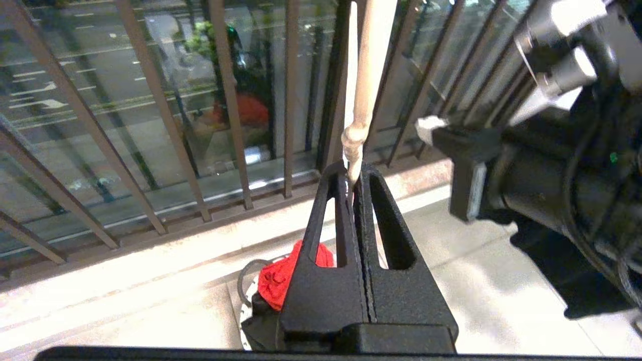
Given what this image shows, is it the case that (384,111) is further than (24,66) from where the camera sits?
Yes

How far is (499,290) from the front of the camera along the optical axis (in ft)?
4.35

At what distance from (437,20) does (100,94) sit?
0.73 m

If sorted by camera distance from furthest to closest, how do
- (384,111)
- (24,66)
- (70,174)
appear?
(384,111) → (70,174) → (24,66)

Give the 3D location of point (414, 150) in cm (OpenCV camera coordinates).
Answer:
(35.1, -12.6, 120.3)

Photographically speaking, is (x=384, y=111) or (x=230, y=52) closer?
(x=230, y=52)

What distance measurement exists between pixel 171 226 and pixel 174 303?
34.1 cm

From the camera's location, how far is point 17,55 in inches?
19.79

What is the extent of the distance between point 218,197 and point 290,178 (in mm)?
227

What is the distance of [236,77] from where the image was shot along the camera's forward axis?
27.35 inches

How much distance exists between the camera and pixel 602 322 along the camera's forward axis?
1.30 m

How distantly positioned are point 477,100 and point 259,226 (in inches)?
33.09

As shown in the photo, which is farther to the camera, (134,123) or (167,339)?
(167,339)

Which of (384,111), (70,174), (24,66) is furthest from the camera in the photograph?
(384,111)

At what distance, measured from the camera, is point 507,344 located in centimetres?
121.4

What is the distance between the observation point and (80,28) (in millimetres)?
507

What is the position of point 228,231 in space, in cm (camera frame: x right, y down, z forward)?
(-29.0, 15.2, 106.2)

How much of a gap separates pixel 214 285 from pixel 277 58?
0.84 meters

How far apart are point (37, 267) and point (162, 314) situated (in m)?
0.40

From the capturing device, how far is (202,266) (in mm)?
1086

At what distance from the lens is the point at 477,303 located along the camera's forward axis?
50.75 inches

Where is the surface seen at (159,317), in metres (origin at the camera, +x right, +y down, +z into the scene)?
(-0.549, 0.462, 1.127)

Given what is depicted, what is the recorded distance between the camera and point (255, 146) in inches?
35.28
